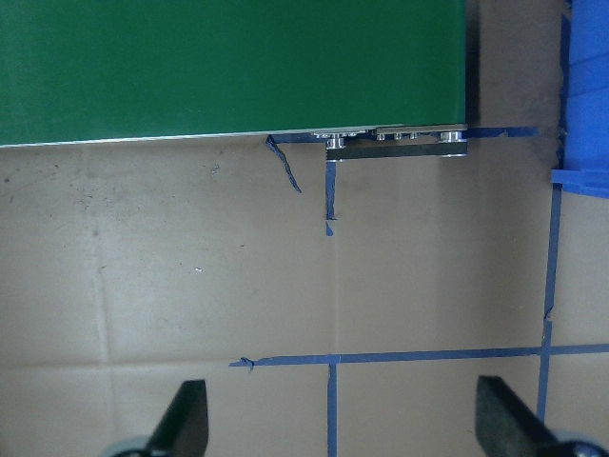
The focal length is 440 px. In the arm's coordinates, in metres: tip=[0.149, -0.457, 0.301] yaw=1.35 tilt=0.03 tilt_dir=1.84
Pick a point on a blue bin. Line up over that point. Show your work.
Blue bin: at (584, 173)
Spot straight below the gripper: (310, 255)
Offset right in the picture ~ 0.253 m
Offset up in the picture ~ 0.078 m
Picture right, in the arm's axes = (cos(yaw), sin(yaw)) = (cos(1.35), sin(1.35)) = (0.219, 0.976)
Picture up, in the arm's axes = (-sin(yaw), cos(yaw)) = (-0.976, 0.219)
Move = offset right * picture right + offset up * picture up = 0.253 * (0.219, 0.976) + 0.078 * (-0.976, 0.219) = (-0.021, 0.264) m
Target = tip + move = (0.149, -0.457) + (-0.021, 0.264) = (0.128, -0.193) m
Length of the move = sqrt((-0.021)**2 + 0.264**2) = 0.265 m
Lined up to begin with (within 0.02 m)? 0.265 >= 0.02, so no
